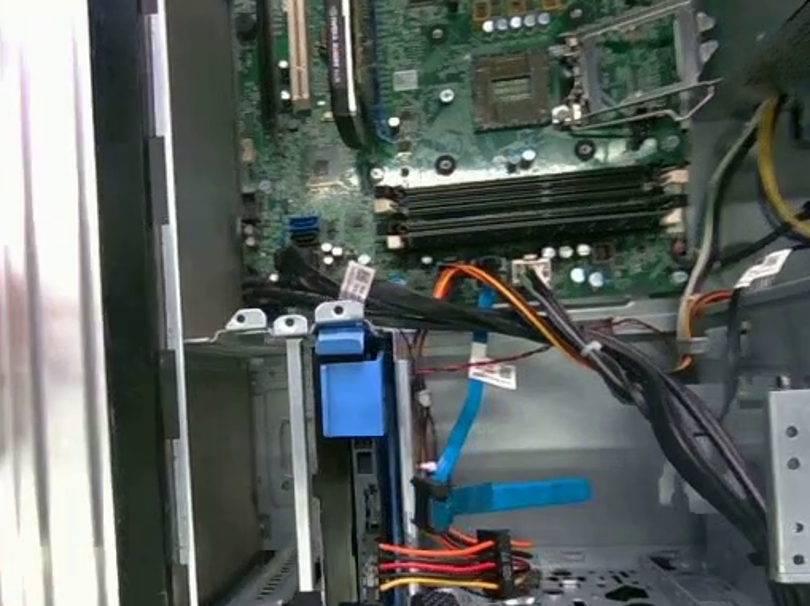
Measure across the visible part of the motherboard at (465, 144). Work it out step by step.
True span ≈ 24.6 cm
Edge pixels: (241, 144), (688, 144)
Apparent span = 688 − 241 = 447 px
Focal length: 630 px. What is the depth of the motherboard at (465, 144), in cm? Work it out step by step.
Distance from the camera = focal length × true span / apparent span = 630 × 24.6 / 447 = 34.7 cm
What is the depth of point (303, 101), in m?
0.358
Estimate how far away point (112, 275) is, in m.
0.220
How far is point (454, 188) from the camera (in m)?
0.346
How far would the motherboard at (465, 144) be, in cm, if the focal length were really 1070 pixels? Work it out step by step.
Distance from the camera = focal length × true span / apparent span = 1070 × 24.6 / 447 = 58.9 cm
